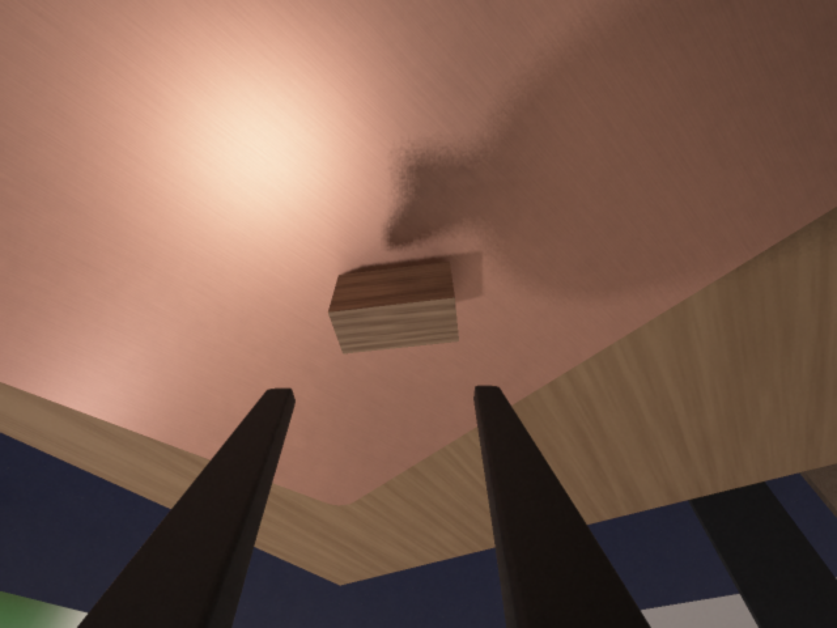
how far forward along the gripper's pointing direction is pixel (339, 173) relative to the finger tips
(Unit: centimeters) Return JSON.
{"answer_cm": 6.8}
The block, left or right of the fingertips, and how much? (Unit: centimeters) Return JSON. Use signs: + is right.
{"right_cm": 0.1}
tcp to the block along the approach axis, how far
(Unit: centimeters) Return JSON.
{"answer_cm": 4.2}
Is the closest approach of the TCP's axis to pixel (339, 173) within 2 cm? Return JSON.
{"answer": false}
Determine the left-right offset of pixel (751, 68) from the fingertips. (Unit: centimeters) Return JSON. Use signs: + is right.
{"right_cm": 11.4}
Is pixel (740, 347) found on the right side of the jaws from the camera's view? Return JSON.
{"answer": true}
